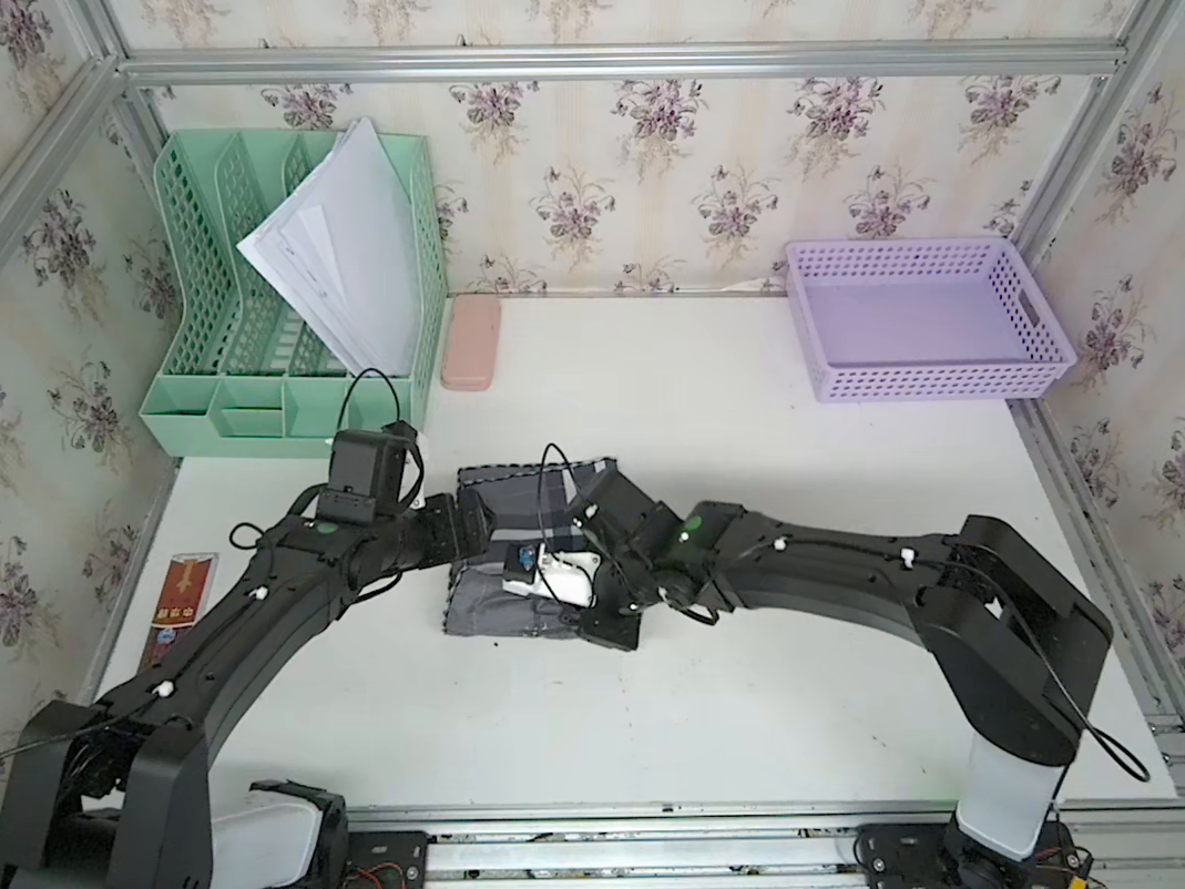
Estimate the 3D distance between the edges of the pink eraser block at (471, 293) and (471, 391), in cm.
17.9
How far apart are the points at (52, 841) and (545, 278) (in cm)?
94.1
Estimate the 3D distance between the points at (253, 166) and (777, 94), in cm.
69.8
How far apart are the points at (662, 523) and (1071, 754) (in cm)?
32.9
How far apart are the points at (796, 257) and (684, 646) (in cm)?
59.9
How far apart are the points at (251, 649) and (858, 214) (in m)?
0.993
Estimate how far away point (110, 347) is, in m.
0.968
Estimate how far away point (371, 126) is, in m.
1.034
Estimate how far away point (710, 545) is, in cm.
63.8
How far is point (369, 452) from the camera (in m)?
0.682
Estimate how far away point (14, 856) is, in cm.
41.1
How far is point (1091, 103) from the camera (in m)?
1.020
